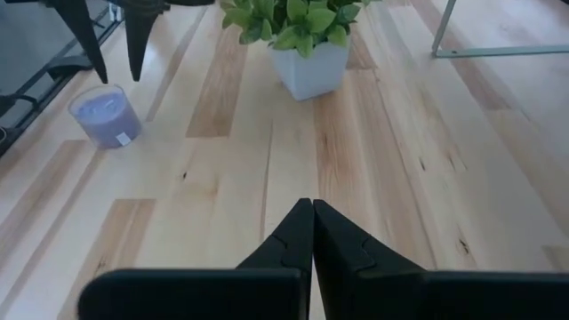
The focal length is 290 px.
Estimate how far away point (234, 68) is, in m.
0.383
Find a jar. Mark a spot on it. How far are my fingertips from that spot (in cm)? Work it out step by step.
Where the fingertips would meet: at (312, 211), depth ≈ 10.9 cm
Jar: at (106, 116), depth ≈ 27.5 cm
Forward = object depth - fingertip depth = 27.5 - 10.9 = 16.6 cm
Right of the fingertips ≈ -18.1 cm
Down from the fingertips ≈ -6.3 cm
Straight-line distance = sqrt(forward^2 + right^2 + down^2) = sqrt(16.6^2 + (-18.1)^2 + (-6.3)^2) = 25.4 cm
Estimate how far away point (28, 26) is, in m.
0.501
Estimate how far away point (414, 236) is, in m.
0.216
